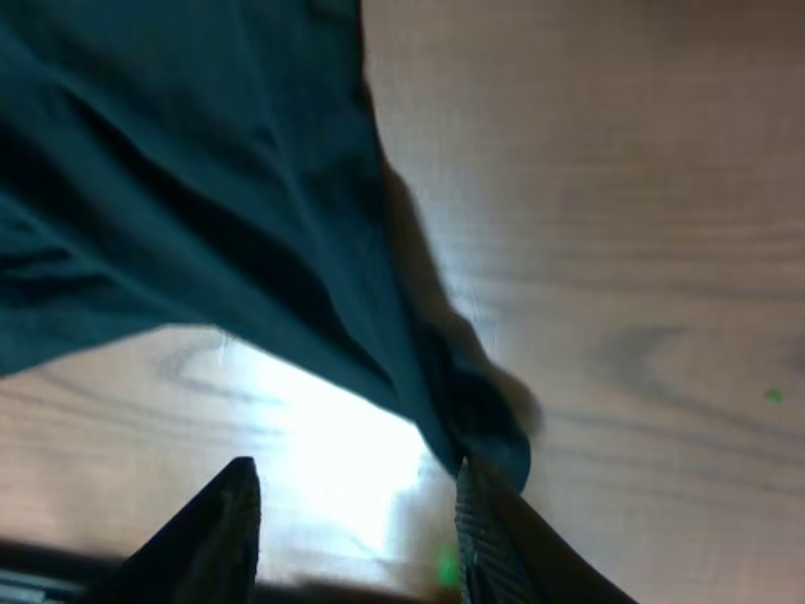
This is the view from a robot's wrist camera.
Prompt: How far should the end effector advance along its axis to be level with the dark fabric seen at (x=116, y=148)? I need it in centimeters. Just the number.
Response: 19.3

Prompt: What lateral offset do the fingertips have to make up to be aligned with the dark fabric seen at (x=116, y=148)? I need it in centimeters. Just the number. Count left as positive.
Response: 11.7

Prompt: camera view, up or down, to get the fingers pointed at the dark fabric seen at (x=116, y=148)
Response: up

